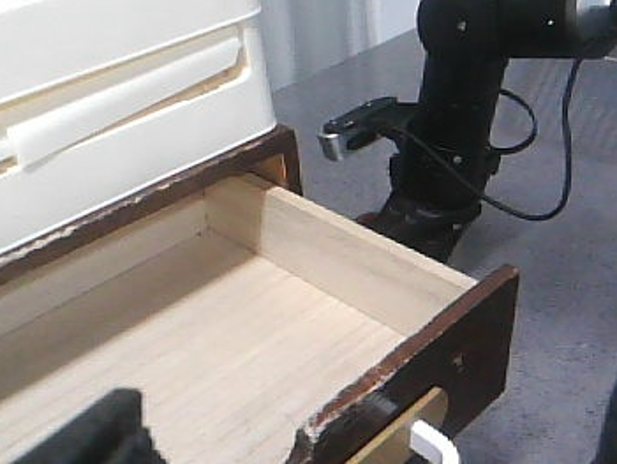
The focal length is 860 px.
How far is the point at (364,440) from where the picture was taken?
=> 34.8 cm
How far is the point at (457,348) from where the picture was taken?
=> 37.7 cm
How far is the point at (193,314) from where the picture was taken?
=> 49.8 cm
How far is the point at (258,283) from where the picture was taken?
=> 51.9 cm
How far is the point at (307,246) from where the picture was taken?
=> 50.1 cm
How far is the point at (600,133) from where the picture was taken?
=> 91.5 cm
